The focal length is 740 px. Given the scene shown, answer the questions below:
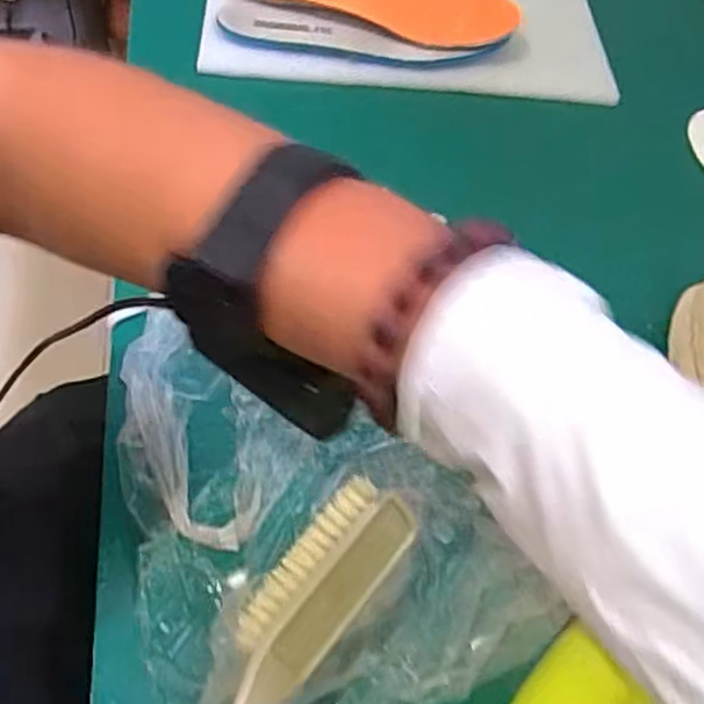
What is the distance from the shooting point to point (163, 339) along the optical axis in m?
0.472

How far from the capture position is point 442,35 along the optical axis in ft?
2.093

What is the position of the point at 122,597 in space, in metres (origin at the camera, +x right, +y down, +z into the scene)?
(-0.122, 0.128, 0.403)

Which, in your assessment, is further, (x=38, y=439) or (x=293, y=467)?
(x=38, y=439)

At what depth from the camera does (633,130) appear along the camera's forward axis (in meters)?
0.654

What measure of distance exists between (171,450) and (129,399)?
0.135ft

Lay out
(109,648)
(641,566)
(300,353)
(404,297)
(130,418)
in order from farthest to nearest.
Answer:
(130,418), (109,648), (300,353), (404,297), (641,566)

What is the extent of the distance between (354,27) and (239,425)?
1.279 feet

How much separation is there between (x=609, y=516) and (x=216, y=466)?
30.6cm

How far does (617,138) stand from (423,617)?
0.454 meters

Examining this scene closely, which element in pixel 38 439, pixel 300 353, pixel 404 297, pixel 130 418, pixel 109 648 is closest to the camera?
pixel 404 297

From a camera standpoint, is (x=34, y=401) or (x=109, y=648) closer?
(x=109, y=648)

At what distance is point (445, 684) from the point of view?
39.5cm

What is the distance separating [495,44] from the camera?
64.5 cm

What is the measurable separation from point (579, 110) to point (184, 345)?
16.54 inches

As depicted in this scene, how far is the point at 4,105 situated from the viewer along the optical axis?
0.232 meters

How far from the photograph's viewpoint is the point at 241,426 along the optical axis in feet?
1.500

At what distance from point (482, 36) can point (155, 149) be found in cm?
49.5

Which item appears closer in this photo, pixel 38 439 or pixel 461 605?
pixel 461 605

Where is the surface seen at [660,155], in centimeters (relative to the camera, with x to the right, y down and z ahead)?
(27.2, -17.5, 65.0)

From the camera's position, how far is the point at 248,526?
1.389 feet

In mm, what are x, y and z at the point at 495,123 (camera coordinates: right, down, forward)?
(127, -202, 643)

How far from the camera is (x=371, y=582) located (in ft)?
1.173
